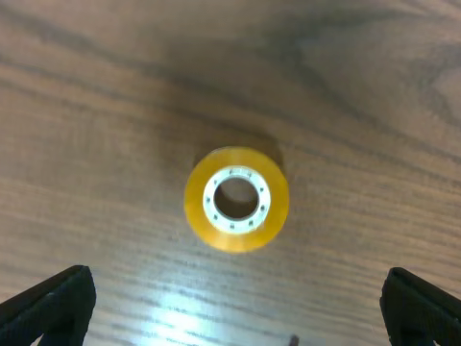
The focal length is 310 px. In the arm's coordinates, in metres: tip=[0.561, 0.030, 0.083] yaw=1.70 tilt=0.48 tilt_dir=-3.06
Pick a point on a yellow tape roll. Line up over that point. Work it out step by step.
Yellow tape roll: at (236, 234)
Spot straight below the gripper: (229, 239)
Offset right in the image ≈ 0.003 m
Offset up in the image ≈ 0.003 m
Image right, in the arm's axes = (cos(yaw), sin(yaw)) = (cos(1.70), sin(1.70)) = (-0.129, 0.992)
Image up, in the arm's axes = (-sin(yaw), cos(yaw)) = (-0.992, -0.129)
Move = offset right × image right + offset up × image up = 0.003 × (-0.129, 0.992) + 0.003 × (-0.992, -0.129) = (-0.003, 0.003) m
Target = tip + move = (0.561, 0.030) + (-0.003, 0.003) = (0.558, 0.033) m
Length of the move = √((-0.003)² + 0.003²) = 0.004 m
Lined up before moving (within 0.02 m)? 0.004 < 0.02, so yes
